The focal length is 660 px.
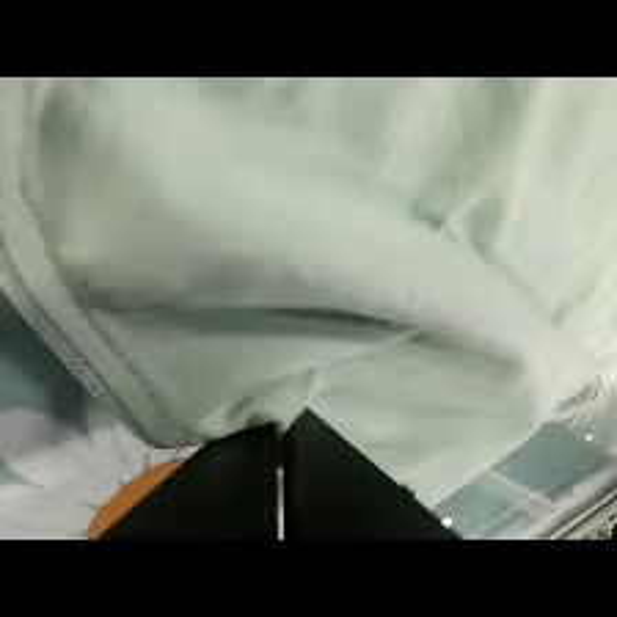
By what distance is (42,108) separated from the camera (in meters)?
0.096

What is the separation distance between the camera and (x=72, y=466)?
0.464 ft

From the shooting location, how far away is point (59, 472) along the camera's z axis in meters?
0.140

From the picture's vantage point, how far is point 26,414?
126 mm

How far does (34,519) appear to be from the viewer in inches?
5.70

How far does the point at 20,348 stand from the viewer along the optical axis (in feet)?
0.381

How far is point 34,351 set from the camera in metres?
0.118

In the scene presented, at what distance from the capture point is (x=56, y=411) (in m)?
0.129
